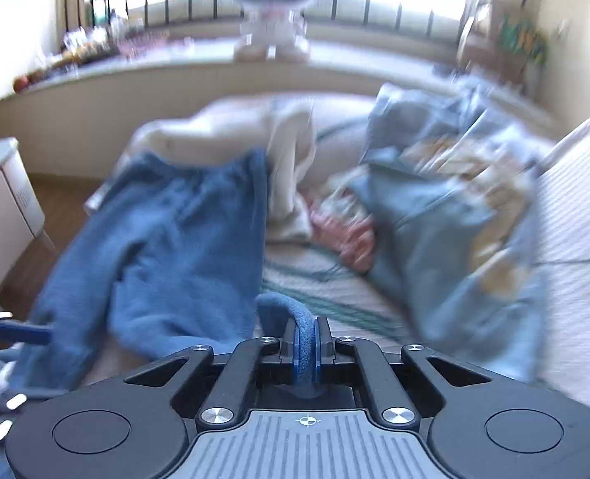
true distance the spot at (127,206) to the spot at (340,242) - 10.6 in
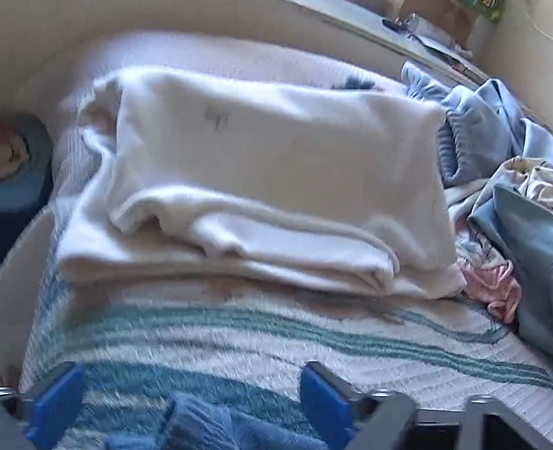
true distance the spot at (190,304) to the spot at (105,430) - 3.5 in
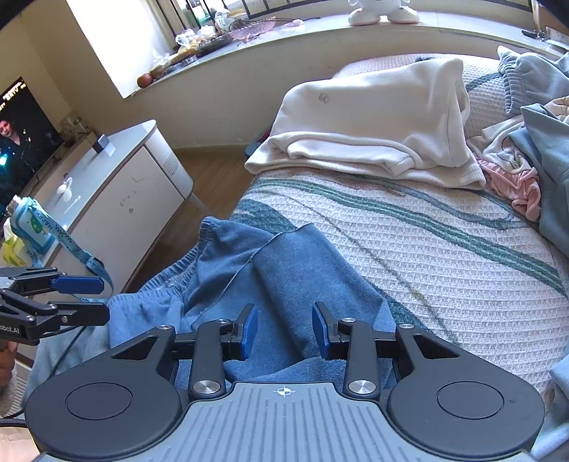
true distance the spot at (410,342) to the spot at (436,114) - 12.2 in
